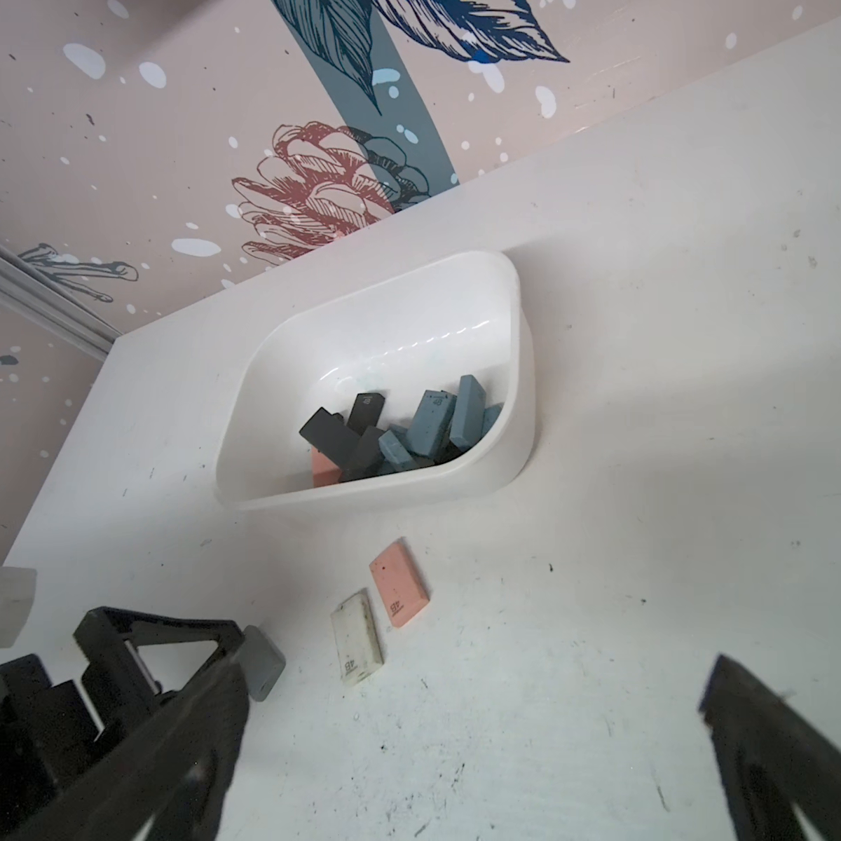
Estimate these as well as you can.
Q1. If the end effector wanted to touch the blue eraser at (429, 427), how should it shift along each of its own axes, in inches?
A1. In the end effector's own frame, reaching the blue eraser at (429, 427) takes a move of 1.2 inches left, 2.4 inches down and 8.7 inches forward.

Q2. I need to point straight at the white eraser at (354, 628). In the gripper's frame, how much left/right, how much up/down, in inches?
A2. Aligning the claw with the white eraser at (354, 628) in the gripper's frame takes 3.0 inches left and 6.3 inches down.

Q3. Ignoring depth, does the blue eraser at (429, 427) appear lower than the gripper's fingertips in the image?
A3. No.

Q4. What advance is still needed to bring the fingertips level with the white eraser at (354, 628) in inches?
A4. 5.9 inches forward.

